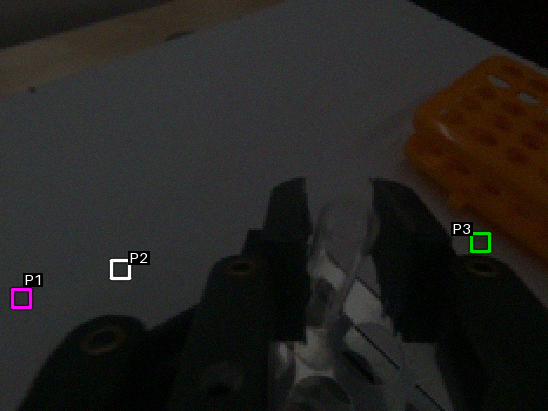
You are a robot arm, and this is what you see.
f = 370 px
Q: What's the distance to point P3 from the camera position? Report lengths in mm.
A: 226
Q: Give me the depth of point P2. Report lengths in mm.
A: 205
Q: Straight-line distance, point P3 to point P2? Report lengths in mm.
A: 214
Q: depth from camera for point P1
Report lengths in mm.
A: 193
